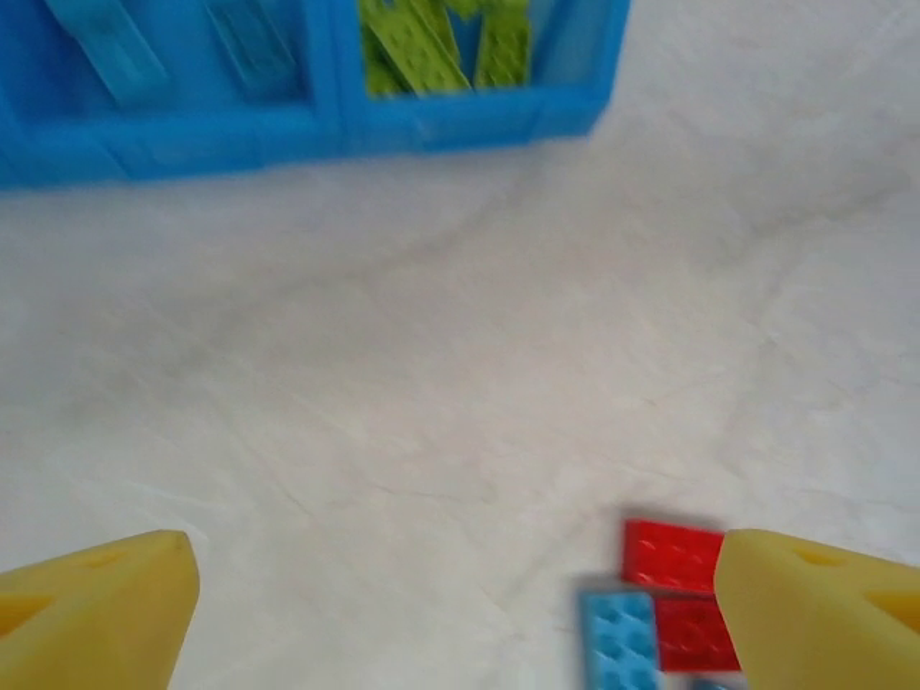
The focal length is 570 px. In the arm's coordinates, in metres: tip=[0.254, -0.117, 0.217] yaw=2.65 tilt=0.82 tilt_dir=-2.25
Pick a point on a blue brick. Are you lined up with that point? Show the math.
Blue brick: pixel (621, 641)
Where the gripper would land if lowered vertically: (374, 553)
Gap right in the image: about 0.116 m
Gap up in the image: about -0.041 m
Image right, in the arm's axes = (cos(yaw), sin(yaw)) = (cos(2.65), sin(2.65)) = (-0.882, 0.472)
Image up, in the arm's axes = (-sin(yaw), cos(yaw)) = (-0.472, -0.882)
Move = gap right * image right + gap up * image up = 0.116 * (-0.882, 0.472) + (-0.041) * (-0.472, -0.882) = (-0.083, 0.091) m
New position = tip + move = (0.254, -0.117) + (-0.083, 0.091) = (0.171, -0.026) m
Distance to move = sqrt((-0.083)^2 + 0.091^2) = 0.123 m
Lined up (within 0.02 m)? 0.123 >= 0.02, so no
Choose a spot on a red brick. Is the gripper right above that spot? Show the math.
Red brick: pixel (673, 555)
Where the gripper would land if lowered vertically: (374, 553)
Gap right in the image: about 0.150 m
Gap up in the image: about -0.003 m
Image right, in the arm's axes = (cos(yaw), sin(yaw)) = (cos(2.65), sin(2.65)) = (-0.882, 0.472)
Image up, in the arm's axes = (-sin(yaw), cos(yaw)) = (-0.472, -0.882)
Move = gap right * image right + gap up * image up = 0.150 * (-0.882, 0.472) + (-0.003) * (-0.472, -0.882) = (-0.131, 0.073) m
New position = tip + move = (0.254, -0.117) + (-0.131, 0.073) = (0.123, -0.044) m
Distance to move = sqrt((-0.131)^2 + 0.073^2) = 0.150 m
Lined up (within 0.02 m)? 0.150 >= 0.02, so no
